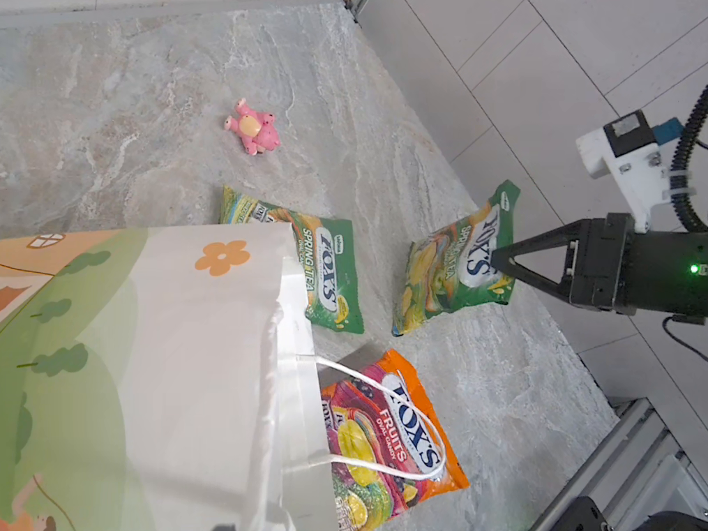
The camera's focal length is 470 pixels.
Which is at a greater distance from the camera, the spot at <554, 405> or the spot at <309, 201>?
spot at <554, 405>
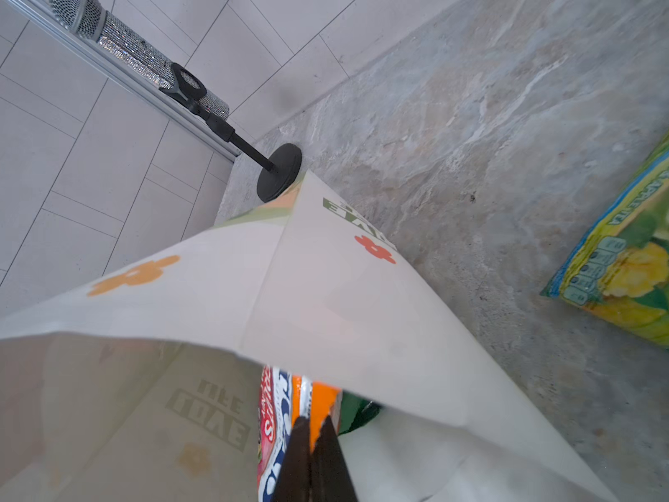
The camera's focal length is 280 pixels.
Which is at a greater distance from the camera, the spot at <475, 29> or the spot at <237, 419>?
spot at <475, 29>
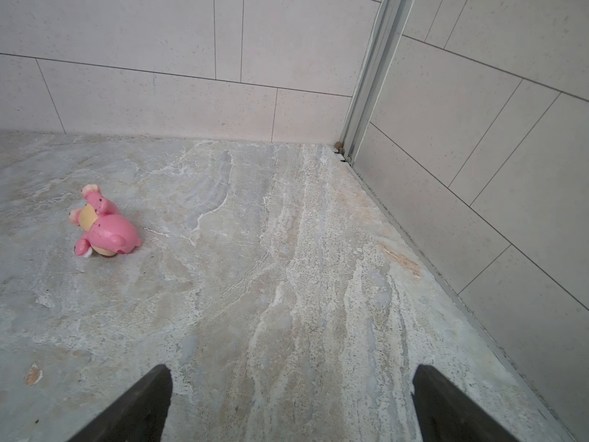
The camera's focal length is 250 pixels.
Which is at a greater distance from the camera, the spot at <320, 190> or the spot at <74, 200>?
spot at <320, 190>
